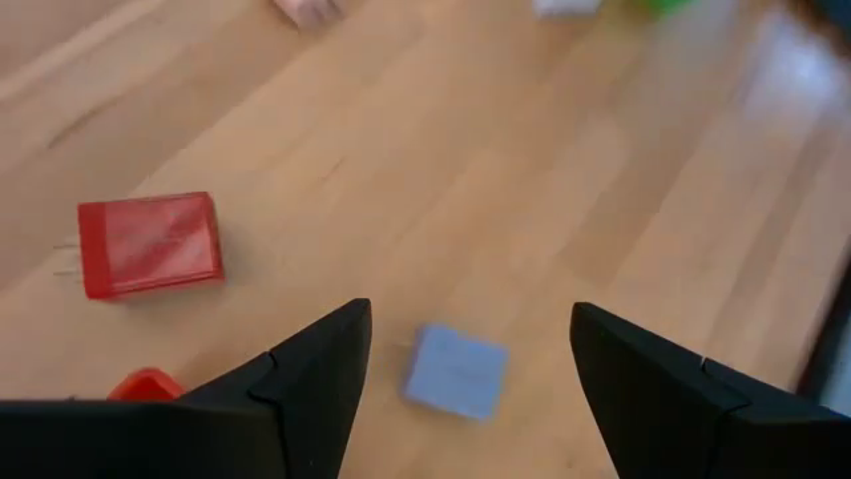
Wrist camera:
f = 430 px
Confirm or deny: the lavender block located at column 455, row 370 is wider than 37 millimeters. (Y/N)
Y
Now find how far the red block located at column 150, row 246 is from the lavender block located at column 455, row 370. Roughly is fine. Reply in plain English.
Measured point to point, the lavender block located at column 455, row 370 and the red block located at column 150, row 246 are 175 millimeters apart.
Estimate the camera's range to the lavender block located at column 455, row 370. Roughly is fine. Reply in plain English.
The range from the camera to the lavender block located at column 455, row 370 is 258 millimeters.
